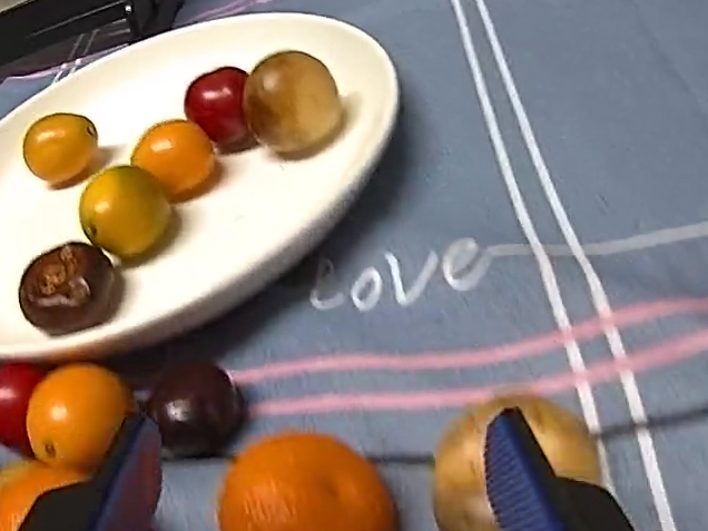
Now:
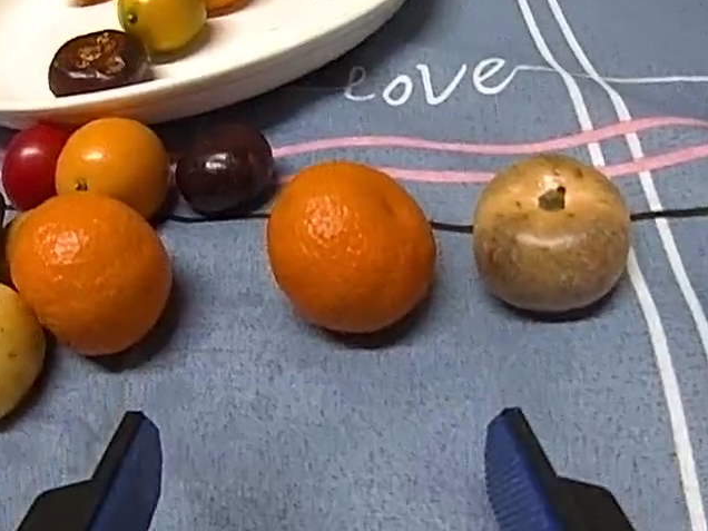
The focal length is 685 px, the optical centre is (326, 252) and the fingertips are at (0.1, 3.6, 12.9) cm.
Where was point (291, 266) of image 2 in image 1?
out of view
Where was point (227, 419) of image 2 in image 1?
out of view
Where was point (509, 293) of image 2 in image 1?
out of view
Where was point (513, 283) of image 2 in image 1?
out of view
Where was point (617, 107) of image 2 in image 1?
[595, 296]
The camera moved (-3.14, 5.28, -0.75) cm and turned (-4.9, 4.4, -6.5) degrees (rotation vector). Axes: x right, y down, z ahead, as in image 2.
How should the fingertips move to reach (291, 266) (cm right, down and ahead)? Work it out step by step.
Same point in image 1: out of view, so can't triangulate
Estimated depth ≈ 16.4 cm
Right of the camera = (x - centre x) * depth / focal length = (291 - 326) * 16.4 / 685 = -0.8 cm
Down from the camera = (y - centre y) * depth / focal length = (266 - 252) * 16.4 / 685 = 0.3 cm
From the fingertips = (right, down, depth) - fingertips = (-0.8, 0.3, 16.4) - (0.1, 3.6, 12.9) = (-0.9, -3.3, 3.5) cm
If I closed now, would that point be between the fingertips? no
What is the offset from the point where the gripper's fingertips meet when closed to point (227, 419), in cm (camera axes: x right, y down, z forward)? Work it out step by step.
Same point in image 1: out of view, so can't triangulate
Estimated depth ≈ 16.9 cm
Right of the camera = (x - centre x) * depth / focal length = (227 - 326) * 16.9 / 685 = -2.4 cm
Down from the camera = (y - centre y) * depth / focal length = (419 - 252) * 16.9 / 685 = 4.1 cm
From the fingertips = (right, down, depth) - fingertips = (-2.4, 4.1, 16.9) - (0.1, 3.6, 12.9) = (-2.5, 0.5, 4.0) cm
If I closed now, would that point be between the fingertips? no
